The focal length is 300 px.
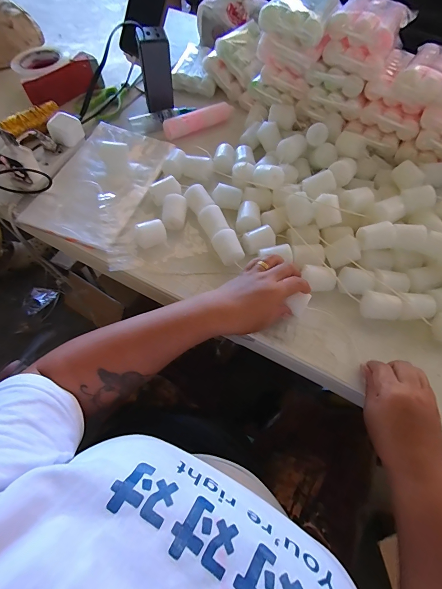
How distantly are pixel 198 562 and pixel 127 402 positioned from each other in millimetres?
323

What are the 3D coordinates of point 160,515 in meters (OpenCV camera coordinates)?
(-0.041, 0.152, 0.208)

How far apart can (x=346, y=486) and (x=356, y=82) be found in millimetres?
653

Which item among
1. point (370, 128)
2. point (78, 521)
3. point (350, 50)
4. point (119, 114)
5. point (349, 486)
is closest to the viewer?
point (78, 521)

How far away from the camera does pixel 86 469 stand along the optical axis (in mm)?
215

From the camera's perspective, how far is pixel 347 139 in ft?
1.699

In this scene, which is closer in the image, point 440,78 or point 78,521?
point 78,521

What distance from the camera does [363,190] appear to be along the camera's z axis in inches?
18.00

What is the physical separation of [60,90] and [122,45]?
15.6cm

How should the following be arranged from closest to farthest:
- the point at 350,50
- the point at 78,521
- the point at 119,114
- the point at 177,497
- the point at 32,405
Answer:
1. the point at 78,521
2. the point at 177,497
3. the point at 32,405
4. the point at 350,50
5. the point at 119,114

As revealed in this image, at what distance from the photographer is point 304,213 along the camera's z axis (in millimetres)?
454

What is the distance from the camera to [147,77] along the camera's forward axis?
1.825 ft

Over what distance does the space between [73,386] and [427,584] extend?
367 mm

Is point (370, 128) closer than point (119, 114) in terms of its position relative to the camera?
Yes

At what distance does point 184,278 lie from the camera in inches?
17.19

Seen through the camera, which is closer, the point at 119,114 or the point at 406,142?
the point at 406,142

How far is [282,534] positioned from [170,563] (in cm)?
9.1

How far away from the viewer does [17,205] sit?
491mm

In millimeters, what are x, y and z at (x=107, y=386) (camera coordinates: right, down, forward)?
(-123, 100, 327)

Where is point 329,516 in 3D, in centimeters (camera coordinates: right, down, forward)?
(14.6, 29.9, 40.8)

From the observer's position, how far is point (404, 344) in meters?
0.403

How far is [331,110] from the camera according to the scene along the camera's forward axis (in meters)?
0.558

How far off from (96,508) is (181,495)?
0.194 ft
